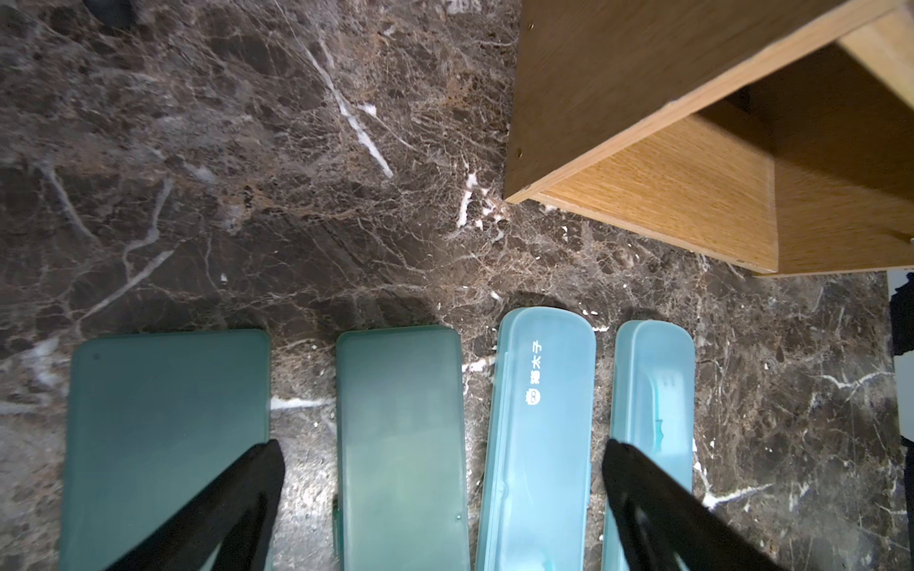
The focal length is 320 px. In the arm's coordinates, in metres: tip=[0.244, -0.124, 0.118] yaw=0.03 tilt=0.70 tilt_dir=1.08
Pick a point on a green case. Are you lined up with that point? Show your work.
Green case: at (400, 419)
Where the gripper would land, going straight down: (391, 399)
Offset right in the picture ≈ 0.005 m
Offset up in the picture ≈ -0.010 m
Picture right, in the arm's axes = (cos(yaw), sin(yaw)) = (cos(0.03), sin(0.03)) = (1.000, 0.030)
Picture up, in the arm's axes = (-sin(yaw), cos(yaw)) = (-0.030, 1.000)
Move = offset right × picture right + offset up × picture up = 0.005 × (1.000, 0.030) + (-0.010) × (-0.030, 1.000) = (0.005, -0.010) m
Goal = tip + move = (0.244, -0.124) + (0.005, -0.010) = (0.249, -0.134) m
Length of the move = √(0.005² + (-0.010)²) = 0.011 m
Lined up (within 0.02 m)? 0.011 < 0.02, so yes
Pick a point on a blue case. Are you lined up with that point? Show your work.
Blue case: at (538, 444)
Where the gripper would land, going straight down: (391, 399)
Offset right in the picture ≈ 0.096 m
Offset up in the picture ≈ -0.036 m
Picture right, in the arm's axes = (cos(yaw), sin(yaw)) = (cos(0.03), sin(0.03)) = (1.000, 0.030)
Picture up, in the arm's axes = (-sin(yaw), cos(yaw)) = (-0.030, 1.000)
Move = offset right × picture right + offset up × picture up = 0.096 × (1.000, 0.030) + (-0.036) × (-0.030, 1.000) = (0.097, -0.033) m
Goal = tip + move = (0.244, -0.124) + (0.097, -0.033) = (0.341, -0.157) m
Length of the move = √(0.097² + (-0.033)²) = 0.102 m
Lined up (within 0.02 m)? 0.102 ≥ 0.02, so no
